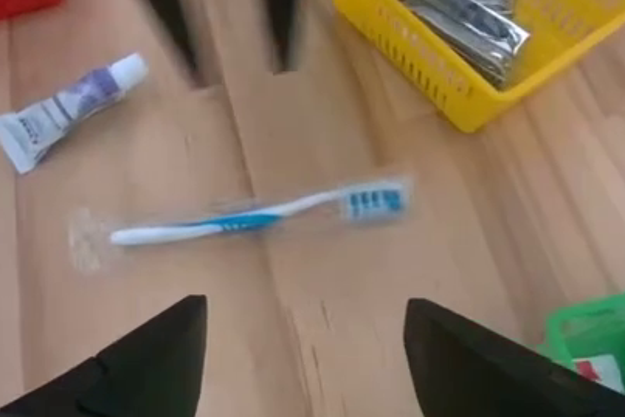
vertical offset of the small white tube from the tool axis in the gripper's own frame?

0.019 meters up.

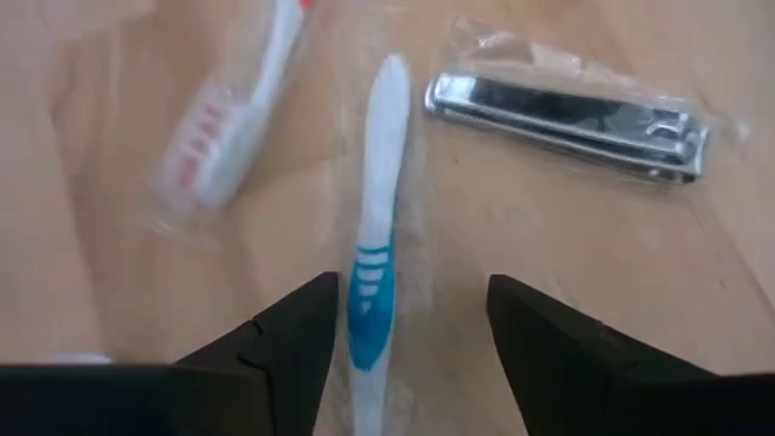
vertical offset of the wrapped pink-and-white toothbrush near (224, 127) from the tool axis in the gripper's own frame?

0.040 meters up.

